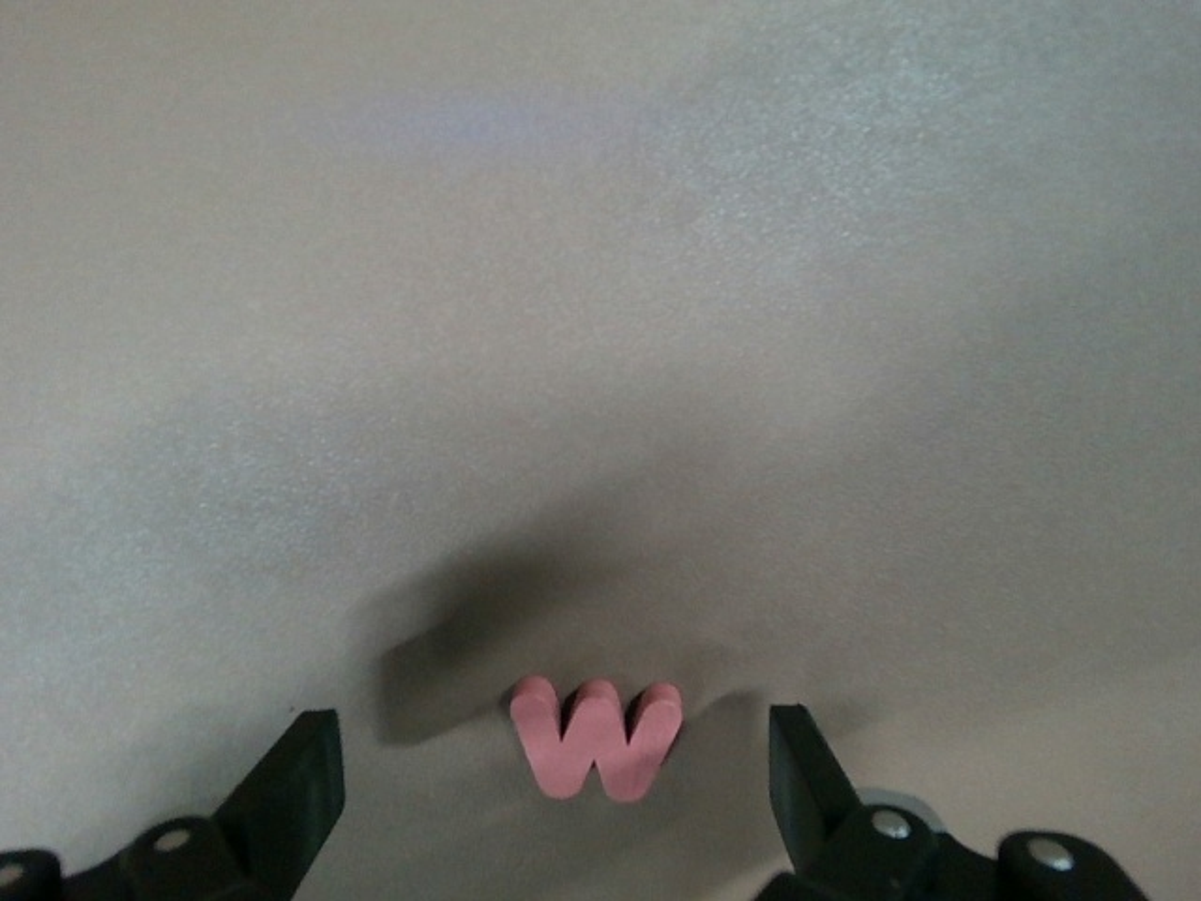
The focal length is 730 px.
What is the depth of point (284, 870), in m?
0.121
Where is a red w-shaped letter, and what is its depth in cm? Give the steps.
Pixel: (560, 755)
Opposite edges: (520, 735), (670, 744)
Size in pixels = √((670 - 520)² + (744 - 735)²) = 150 px
Actual size ≈ 3.2 cm
Depth = focal length × actual size / size in pixels = 730 × 3.2 / 150 = 15.6 cm
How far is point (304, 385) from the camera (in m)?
0.148
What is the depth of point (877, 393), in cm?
14.7
